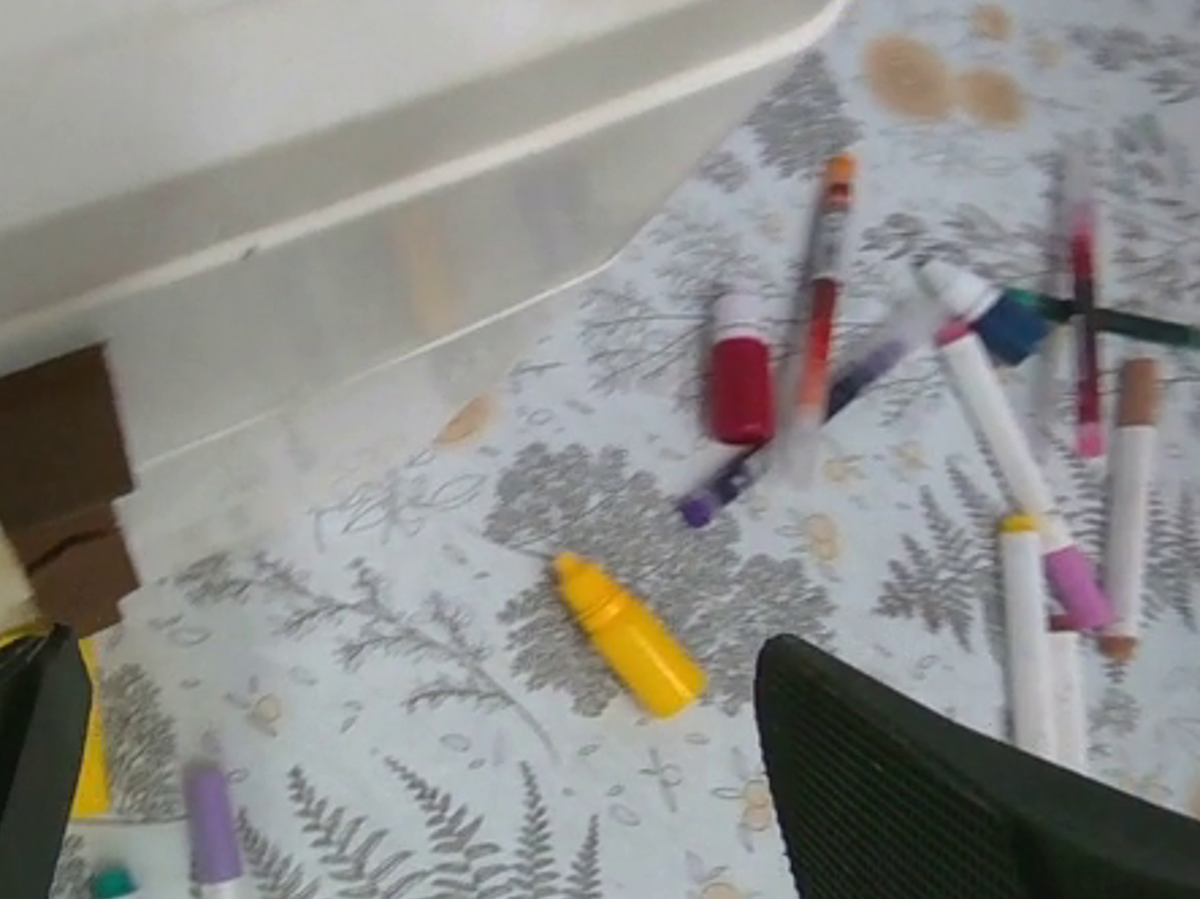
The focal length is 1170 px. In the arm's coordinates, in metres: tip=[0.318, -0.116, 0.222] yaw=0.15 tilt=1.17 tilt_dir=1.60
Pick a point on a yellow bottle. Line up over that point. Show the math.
Yellow bottle: pixel (659, 675)
Going straight down, the gripper lands at: (232, 750)
Offset right in the image ≈ 0.130 m
Offset up in the image ≈ 0.024 m
Image right, in the arm's axes = (cos(yaw), sin(yaw)) = (cos(0.15), sin(0.15)) = (0.989, 0.149)
Image up, in the arm's axes = (-sin(yaw), cos(yaw)) = (-0.149, 0.989)
Move = offset right × image right + offset up × image up = 0.130 × (0.989, 0.149) + 0.024 × (-0.149, 0.989) = (0.125, 0.043) m
Target = tip + move = (0.318, -0.116) + (0.125, 0.043) = (0.443, -0.073) m
Length of the move = √(0.125² + 0.043²) = 0.132 m
Lined up before moving (within 0.02 m)? 0.132 ≥ 0.02, so no
